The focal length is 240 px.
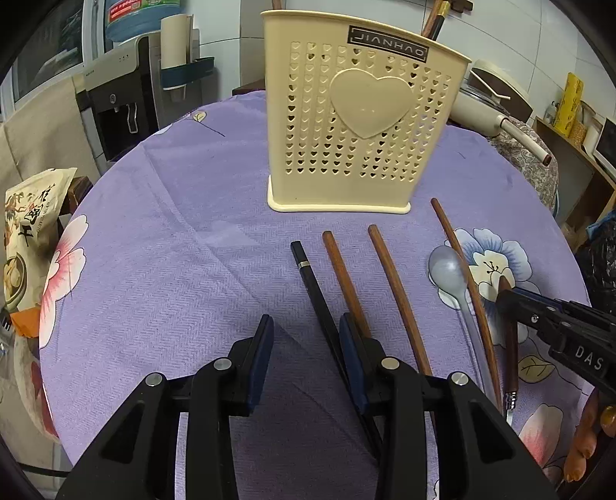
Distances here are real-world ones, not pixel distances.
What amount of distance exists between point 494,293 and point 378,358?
149 millimetres

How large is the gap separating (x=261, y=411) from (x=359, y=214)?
16.4 cm

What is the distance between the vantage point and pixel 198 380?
6.8 centimetres

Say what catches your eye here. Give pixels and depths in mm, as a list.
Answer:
- bench (172, 230): 169 mm
- black chopstick (312, 284): 147 mm
- cream holder (358, 126): 136 mm

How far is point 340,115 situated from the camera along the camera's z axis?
0.425 feet

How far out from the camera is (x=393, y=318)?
0.454ft

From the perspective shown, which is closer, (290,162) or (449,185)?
(290,162)

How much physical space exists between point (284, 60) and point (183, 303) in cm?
15.8

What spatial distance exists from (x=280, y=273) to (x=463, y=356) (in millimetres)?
136

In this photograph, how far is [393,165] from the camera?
0.165 metres

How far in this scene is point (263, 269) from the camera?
15.4 centimetres

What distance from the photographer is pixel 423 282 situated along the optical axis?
0.157 m

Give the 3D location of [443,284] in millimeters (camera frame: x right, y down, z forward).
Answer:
(101, 19, 155)

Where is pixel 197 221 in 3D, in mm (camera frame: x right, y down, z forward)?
(-90, -30, 177)

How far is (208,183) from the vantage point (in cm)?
21.0

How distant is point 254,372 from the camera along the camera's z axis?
78 millimetres

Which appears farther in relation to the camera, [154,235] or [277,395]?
[154,235]

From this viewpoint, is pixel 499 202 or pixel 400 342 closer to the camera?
pixel 400 342
